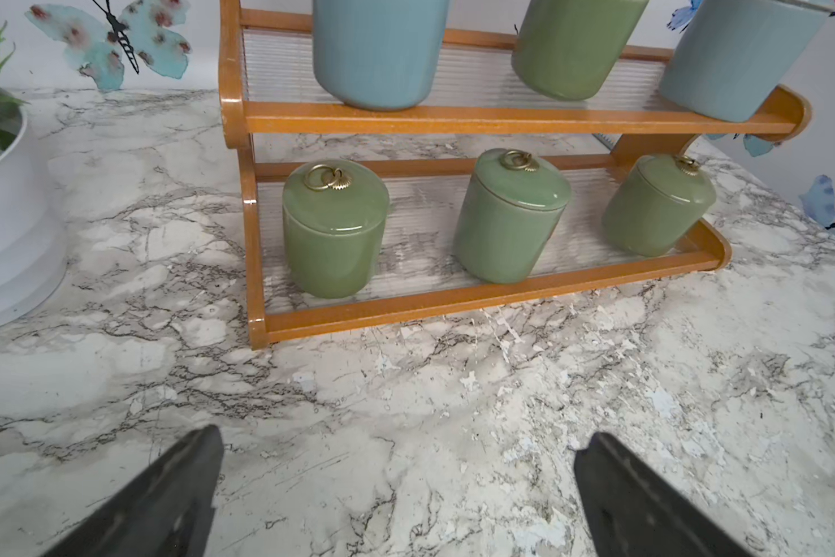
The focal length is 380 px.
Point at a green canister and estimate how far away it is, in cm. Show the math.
Pixel: (516, 191)
Endpoints: (481, 278), (533, 156)
Size in the image = √((533 − 481)² + (278 − 156)²) = 133 px
Actual size ≈ 10.4 cm
Depth = focal length × actual size / size in the image = 380 × 10.4 / 133 = 29.7 cm
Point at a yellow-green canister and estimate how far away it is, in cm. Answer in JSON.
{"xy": [663, 198], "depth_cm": 35.3}
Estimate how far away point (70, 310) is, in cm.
27.5
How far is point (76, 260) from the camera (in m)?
0.302
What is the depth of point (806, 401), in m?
0.340
